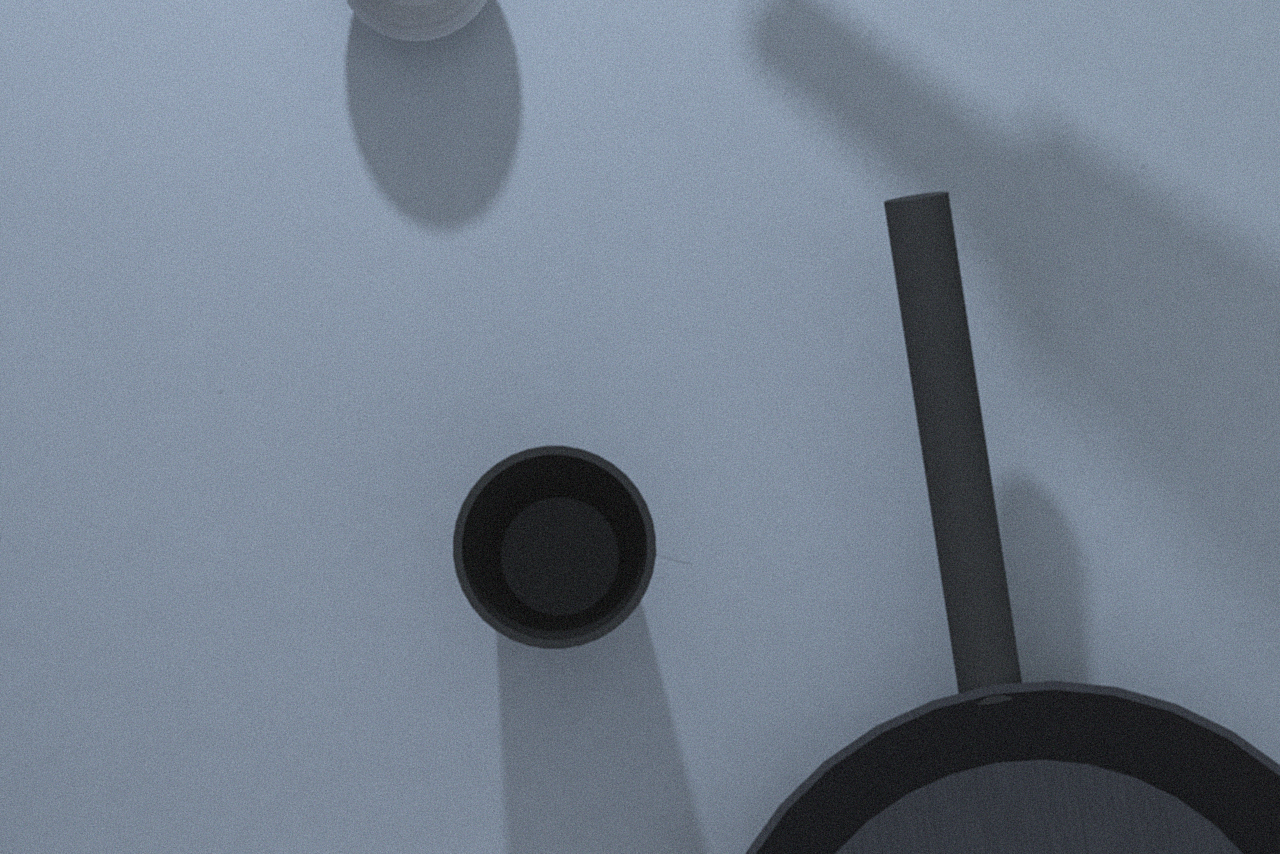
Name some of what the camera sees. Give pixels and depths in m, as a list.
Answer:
- cup (554, 547): 1.429 m

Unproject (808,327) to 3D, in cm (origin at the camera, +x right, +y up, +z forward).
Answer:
(5.9, 3.5, 143.8)

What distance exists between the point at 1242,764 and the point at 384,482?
311 mm

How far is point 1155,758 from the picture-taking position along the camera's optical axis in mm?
1409

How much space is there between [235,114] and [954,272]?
26.4cm

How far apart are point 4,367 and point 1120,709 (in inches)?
15.93

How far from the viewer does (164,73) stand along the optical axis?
4.742 ft

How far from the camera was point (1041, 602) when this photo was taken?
1431 millimetres

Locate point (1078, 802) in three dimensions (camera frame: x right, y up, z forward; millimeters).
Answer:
(152, -130, 1422)

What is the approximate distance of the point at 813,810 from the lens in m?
1.393

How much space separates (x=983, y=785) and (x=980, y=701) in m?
0.048

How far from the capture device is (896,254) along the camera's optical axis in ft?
4.505

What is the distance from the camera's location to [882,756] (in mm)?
1395

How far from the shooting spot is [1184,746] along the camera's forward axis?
139.7cm

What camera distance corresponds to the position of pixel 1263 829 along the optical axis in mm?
1405
